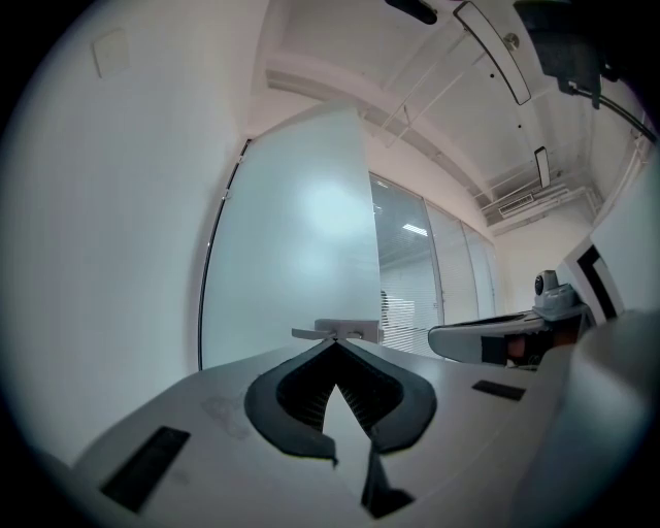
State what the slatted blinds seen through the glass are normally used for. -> They are used to control light and give privacy.
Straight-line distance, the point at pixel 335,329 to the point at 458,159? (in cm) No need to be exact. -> Roughly 340 centimeters.
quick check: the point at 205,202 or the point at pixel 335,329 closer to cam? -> That would be the point at pixel 335,329.
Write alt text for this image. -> A fisheye view past black gripper fingers shows a white room with glass partitions and exposed ceiling pipes.
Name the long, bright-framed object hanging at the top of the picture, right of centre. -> A ceiling light fixture
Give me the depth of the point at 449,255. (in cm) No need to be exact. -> Depth: 168 centimeters.
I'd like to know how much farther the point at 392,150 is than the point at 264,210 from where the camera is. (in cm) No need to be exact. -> 111 centimeters.
